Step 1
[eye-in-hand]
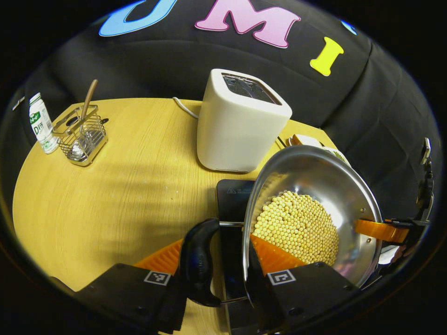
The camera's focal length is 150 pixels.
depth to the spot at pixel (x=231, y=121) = 0.20 metres.
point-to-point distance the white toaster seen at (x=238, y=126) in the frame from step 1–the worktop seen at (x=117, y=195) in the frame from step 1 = 0.24 metres.
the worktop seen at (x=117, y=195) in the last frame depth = 0.21 metres.
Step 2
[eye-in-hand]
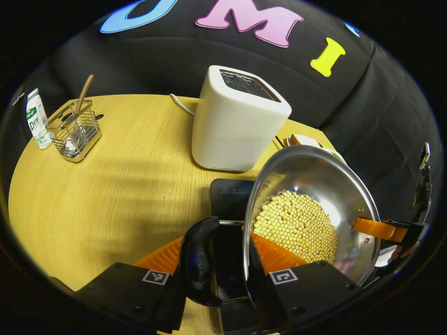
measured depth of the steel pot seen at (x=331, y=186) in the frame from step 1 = 0.22 metres.
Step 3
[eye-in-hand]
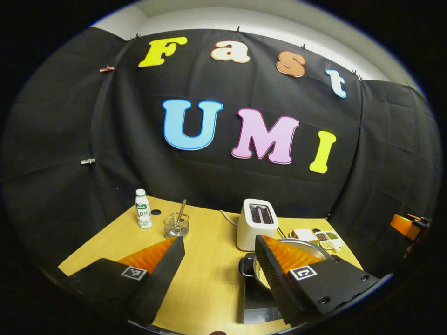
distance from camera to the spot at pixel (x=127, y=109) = 0.74 metres.
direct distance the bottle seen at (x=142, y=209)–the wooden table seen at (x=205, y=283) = 0.40 metres.
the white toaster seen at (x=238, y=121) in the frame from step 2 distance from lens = 0.19 metres.
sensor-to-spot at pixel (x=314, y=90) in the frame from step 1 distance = 0.56 metres.
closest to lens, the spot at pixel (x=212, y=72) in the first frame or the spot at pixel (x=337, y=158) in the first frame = The spot at pixel (x=337, y=158) in the first frame.
